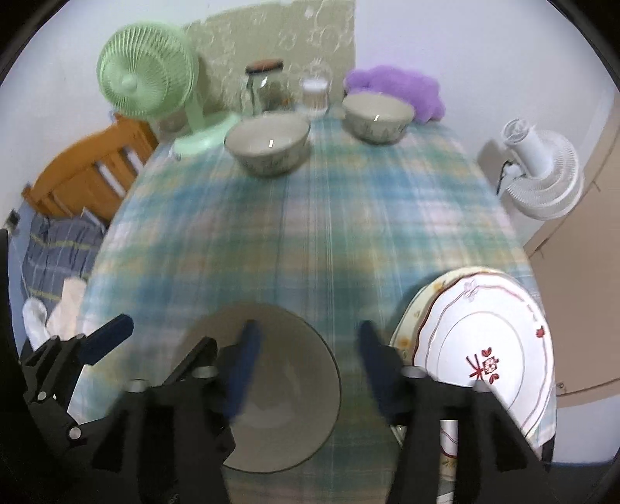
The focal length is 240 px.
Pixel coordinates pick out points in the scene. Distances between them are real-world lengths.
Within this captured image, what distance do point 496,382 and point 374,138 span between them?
391mm

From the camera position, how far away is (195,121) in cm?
41.0

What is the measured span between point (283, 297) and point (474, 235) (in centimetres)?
27.1

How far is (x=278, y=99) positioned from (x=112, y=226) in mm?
400

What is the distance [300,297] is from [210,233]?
0.16m

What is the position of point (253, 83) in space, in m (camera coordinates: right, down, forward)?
(-0.103, -0.339, 0.340)

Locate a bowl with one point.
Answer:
[279, 403]

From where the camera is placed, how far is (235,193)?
13.41 inches

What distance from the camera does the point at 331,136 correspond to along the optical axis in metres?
0.40

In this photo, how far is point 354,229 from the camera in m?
0.29

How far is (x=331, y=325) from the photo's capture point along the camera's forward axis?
0.775 feet

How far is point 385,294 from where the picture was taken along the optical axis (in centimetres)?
24.7

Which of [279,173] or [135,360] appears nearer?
[135,360]

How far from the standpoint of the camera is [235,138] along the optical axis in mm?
318

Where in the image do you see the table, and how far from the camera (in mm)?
(310, 233), 293 mm

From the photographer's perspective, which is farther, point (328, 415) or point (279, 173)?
point (279, 173)

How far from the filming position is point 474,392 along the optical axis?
60mm

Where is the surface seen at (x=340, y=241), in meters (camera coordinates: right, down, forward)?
(0.037, -0.029, 0.283)

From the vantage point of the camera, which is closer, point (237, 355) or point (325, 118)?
point (237, 355)
